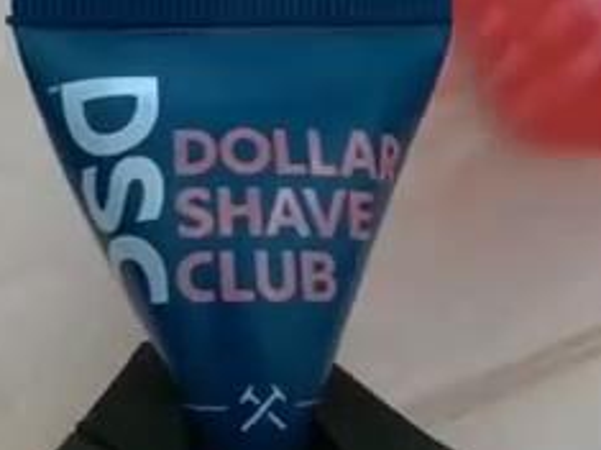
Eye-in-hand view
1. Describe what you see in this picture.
A dark blue tube with pink and pale blue lettering is held between black gripper fingers over a light surface, with a blurry red object at the upper right.
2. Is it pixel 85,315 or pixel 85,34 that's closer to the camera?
pixel 85,34
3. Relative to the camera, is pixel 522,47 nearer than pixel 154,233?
no
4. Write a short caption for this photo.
A gripper holds a dark blue Dollar Shave Club tube above a pale surface.
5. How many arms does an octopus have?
An octopus has eight arms.
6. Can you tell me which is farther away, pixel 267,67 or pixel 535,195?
pixel 535,195
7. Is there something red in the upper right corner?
Yes, a blurry red object.
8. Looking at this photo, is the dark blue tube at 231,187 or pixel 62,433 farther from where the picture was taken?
pixel 62,433
